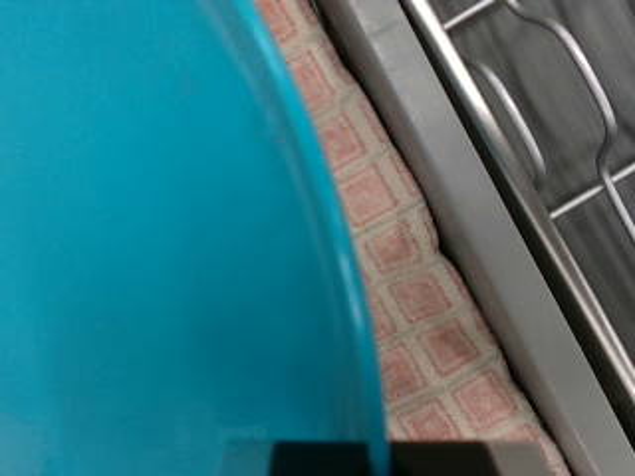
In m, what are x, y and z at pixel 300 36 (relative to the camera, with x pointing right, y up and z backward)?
(-0.009, 0.065, -0.196)

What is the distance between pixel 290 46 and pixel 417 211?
69mm

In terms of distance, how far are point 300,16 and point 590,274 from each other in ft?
0.58

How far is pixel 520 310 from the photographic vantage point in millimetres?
194

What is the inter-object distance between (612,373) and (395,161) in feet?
0.32

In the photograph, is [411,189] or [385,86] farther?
[411,189]

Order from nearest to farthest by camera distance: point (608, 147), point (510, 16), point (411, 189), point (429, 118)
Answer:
point (429, 118)
point (411, 189)
point (608, 147)
point (510, 16)

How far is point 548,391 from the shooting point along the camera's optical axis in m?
0.20

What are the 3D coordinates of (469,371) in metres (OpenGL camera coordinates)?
(0.050, -0.048, -0.217)

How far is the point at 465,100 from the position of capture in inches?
7.27

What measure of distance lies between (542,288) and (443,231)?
0.127 feet

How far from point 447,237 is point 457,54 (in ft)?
0.20

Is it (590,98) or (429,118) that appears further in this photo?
(590,98)

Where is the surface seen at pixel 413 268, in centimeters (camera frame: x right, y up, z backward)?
(3.1, -1.1, -21.6)

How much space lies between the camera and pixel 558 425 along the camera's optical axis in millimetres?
208

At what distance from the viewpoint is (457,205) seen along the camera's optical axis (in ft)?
0.62

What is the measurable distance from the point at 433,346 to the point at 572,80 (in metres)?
0.14

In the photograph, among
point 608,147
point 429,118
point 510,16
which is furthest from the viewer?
point 510,16

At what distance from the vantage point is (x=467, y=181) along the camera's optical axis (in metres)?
0.19

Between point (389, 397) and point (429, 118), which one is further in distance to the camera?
point (389, 397)

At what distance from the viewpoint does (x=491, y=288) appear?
198mm

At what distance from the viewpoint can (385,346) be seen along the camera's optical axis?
222 millimetres

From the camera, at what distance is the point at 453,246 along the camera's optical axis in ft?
0.69
